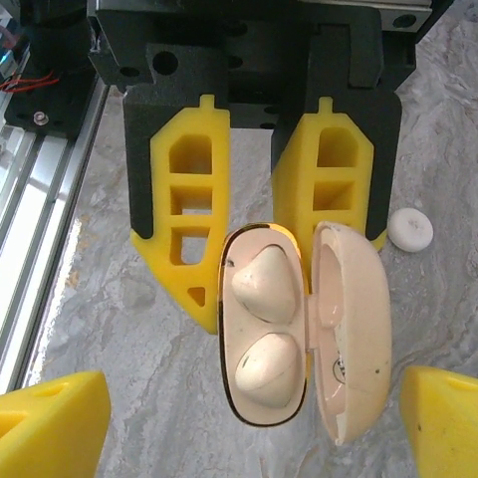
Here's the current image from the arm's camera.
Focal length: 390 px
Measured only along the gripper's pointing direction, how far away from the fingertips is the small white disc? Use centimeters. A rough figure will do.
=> 30
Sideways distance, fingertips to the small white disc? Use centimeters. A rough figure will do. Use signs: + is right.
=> 17
